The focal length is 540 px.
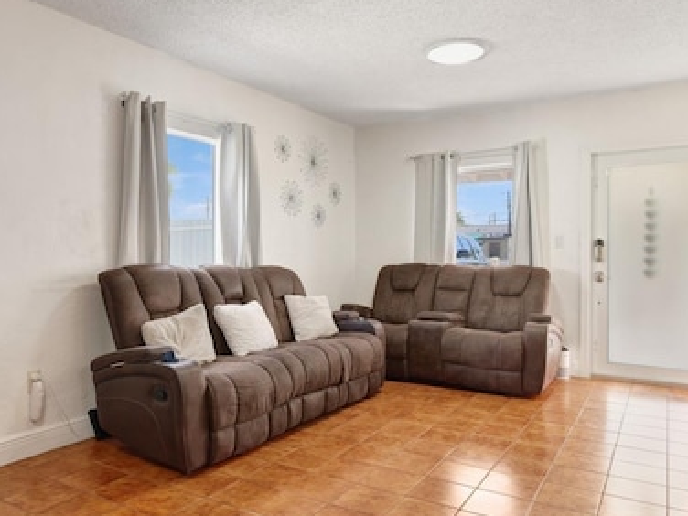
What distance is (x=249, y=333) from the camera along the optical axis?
12.0ft

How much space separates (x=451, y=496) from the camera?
100 inches

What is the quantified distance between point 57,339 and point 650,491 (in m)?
3.22

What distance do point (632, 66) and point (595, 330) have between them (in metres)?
2.24

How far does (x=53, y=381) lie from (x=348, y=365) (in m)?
1.87

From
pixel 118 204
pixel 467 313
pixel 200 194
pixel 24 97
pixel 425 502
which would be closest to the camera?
pixel 425 502

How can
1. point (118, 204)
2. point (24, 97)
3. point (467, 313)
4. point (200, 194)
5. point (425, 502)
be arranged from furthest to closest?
point (467, 313), point (200, 194), point (118, 204), point (24, 97), point (425, 502)

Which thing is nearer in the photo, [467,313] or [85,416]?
[85,416]

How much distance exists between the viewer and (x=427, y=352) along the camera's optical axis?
183 inches

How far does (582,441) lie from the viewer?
3323 mm

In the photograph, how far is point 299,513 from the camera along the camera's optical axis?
7.77ft

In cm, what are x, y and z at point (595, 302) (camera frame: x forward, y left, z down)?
(497, -223, 39)

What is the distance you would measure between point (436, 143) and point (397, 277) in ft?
4.82

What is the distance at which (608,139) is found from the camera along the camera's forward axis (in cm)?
490

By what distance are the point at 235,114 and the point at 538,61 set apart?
7.87 feet

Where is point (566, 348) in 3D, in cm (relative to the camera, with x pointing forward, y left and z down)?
(502, -199, 81)

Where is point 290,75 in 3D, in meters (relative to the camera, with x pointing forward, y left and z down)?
(4.33, 0.44, -1.48)

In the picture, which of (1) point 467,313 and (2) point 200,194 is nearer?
(2) point 200,194

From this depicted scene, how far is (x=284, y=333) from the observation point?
4.23 meters

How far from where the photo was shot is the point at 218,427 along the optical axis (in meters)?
2.79

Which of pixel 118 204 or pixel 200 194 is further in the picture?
pixel 200 194

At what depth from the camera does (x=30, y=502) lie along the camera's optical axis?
243cm

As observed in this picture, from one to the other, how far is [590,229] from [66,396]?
4.37m
